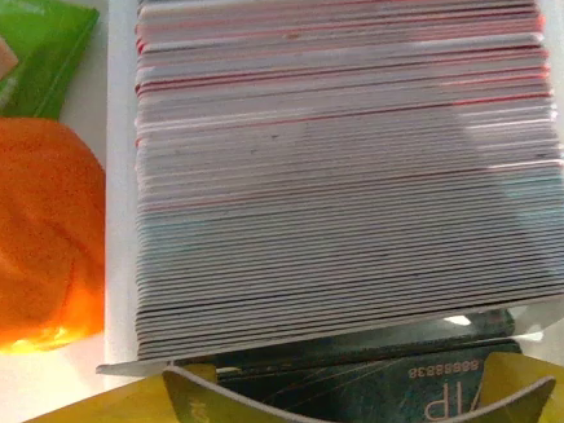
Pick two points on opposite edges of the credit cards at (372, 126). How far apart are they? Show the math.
True size ≈ 8.4 cm
Edge pixels: (136, 126), (555, 126)
Size in the image = 555 - 136 = 419 px
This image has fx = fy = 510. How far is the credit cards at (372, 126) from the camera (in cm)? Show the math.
Distance = focal length × true size / size in the image = 510 × 8.4 / 419 = 10.2 cm
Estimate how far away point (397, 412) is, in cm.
9.3
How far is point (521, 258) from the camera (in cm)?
9.9
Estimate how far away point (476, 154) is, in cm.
10.2
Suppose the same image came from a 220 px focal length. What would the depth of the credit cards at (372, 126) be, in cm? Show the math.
Distance = focal length × true size / size in the image = 220 × 8.4 / 419 = 4.4 cm
